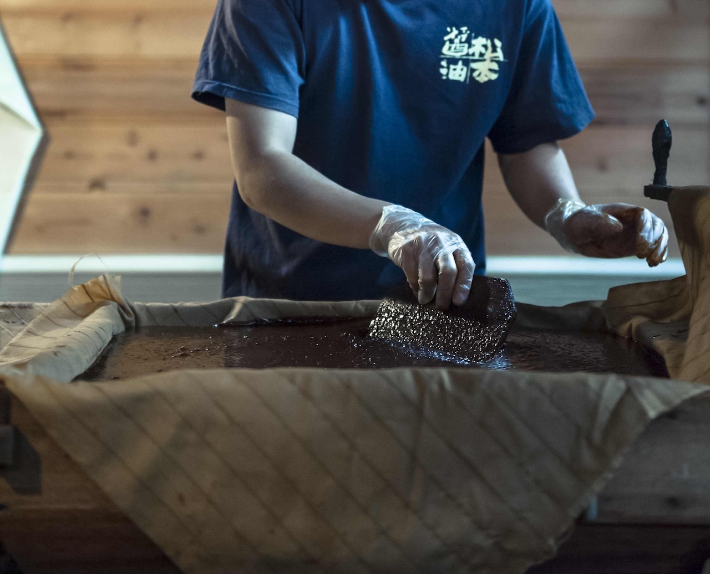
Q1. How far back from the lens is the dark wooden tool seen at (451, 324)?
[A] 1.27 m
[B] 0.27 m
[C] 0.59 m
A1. A

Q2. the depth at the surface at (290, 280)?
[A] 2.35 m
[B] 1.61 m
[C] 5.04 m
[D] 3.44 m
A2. B

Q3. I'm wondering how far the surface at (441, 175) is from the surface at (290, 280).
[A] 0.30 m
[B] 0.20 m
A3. A

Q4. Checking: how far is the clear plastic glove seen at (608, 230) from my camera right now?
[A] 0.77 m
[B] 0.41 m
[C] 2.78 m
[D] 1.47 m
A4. D

